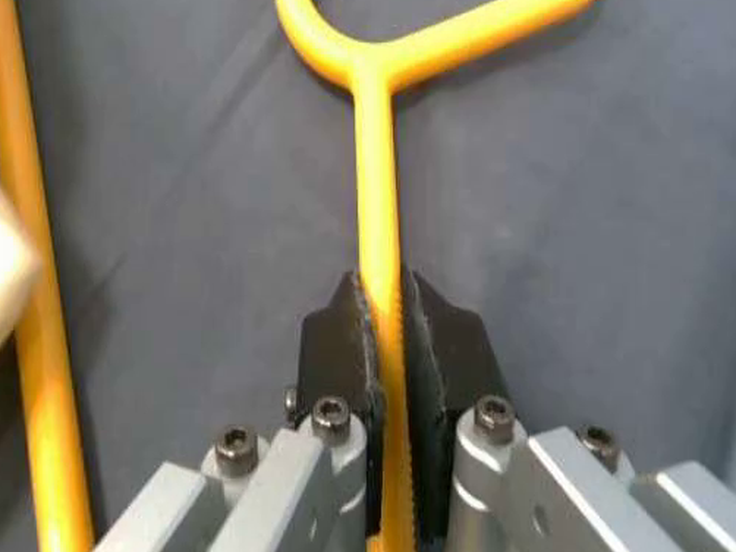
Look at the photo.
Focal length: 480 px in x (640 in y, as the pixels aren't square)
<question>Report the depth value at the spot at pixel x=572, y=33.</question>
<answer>Looks like 7.5 inches.</answer>
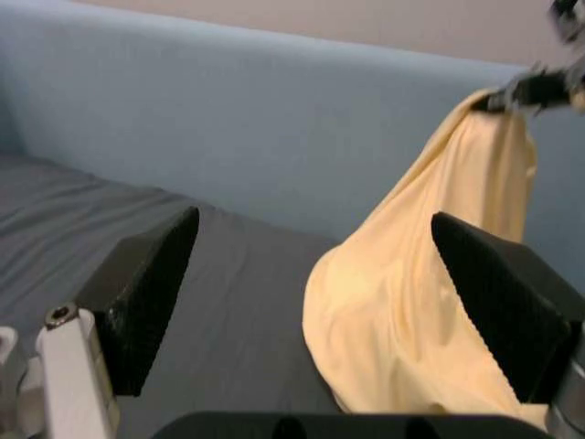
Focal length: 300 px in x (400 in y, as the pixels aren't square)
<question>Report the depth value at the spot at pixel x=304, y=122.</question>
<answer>Looks like 29.8 inches.</answer>
